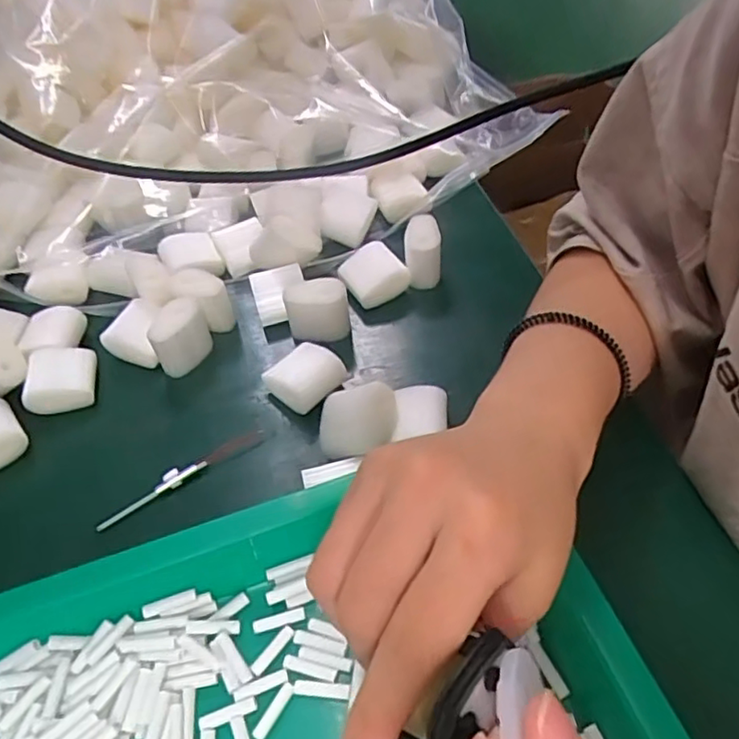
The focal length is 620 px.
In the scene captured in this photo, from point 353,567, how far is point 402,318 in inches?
9.02

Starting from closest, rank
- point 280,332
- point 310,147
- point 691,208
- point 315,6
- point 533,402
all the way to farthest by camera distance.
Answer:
1. point 533,402
2. point 691,208
3. point 280,332
4. point 310,147
5. point 315,6

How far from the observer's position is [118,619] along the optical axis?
0.871 ft

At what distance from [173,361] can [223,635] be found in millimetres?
162

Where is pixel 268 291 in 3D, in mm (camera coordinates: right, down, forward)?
(-62, -48, 383)

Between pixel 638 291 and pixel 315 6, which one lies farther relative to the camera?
pixel 315 6

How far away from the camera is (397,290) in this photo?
39.9cm

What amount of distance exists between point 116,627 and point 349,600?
0.455ft

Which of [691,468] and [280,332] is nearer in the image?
[691,468]

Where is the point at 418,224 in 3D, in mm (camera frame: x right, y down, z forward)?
(31, -92, 392)

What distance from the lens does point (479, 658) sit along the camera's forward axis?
160 millimetres

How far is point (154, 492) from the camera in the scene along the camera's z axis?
316mm

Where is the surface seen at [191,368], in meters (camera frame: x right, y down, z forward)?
(-0.107, -0.001, 0.374)

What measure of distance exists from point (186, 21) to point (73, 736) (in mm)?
495

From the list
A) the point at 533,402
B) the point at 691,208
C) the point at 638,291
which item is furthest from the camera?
the point at 638,291

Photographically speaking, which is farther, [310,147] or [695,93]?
[310,147]

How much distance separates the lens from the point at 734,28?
21.8 cm

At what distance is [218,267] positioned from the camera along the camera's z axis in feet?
1.371

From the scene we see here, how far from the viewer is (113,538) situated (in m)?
0.307

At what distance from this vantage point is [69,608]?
0.258m

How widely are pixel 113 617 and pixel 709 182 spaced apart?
0.304m

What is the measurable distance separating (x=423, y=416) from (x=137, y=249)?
0.786 feet

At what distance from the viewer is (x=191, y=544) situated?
26.8cm
